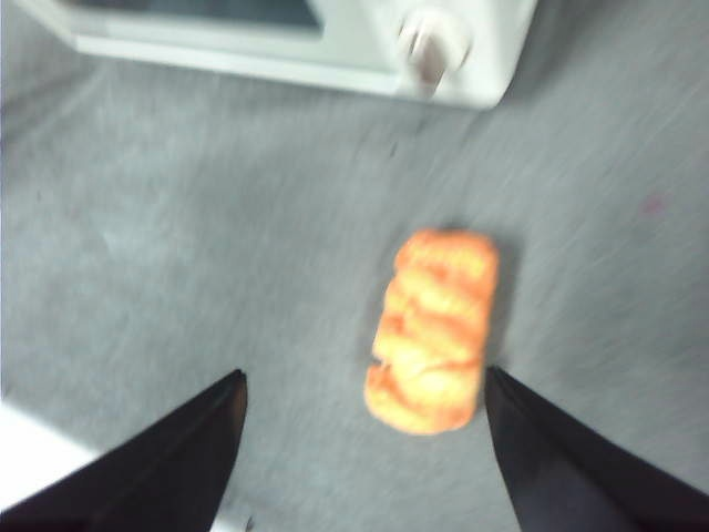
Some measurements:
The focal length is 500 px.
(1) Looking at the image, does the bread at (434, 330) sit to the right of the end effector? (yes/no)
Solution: Yes
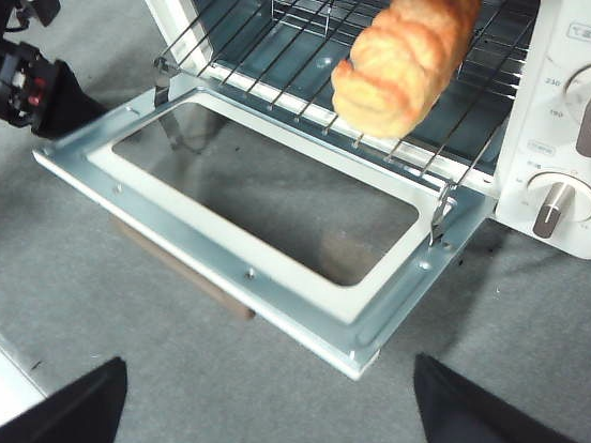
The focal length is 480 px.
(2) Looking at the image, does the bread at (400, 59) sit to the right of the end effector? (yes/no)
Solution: Yes
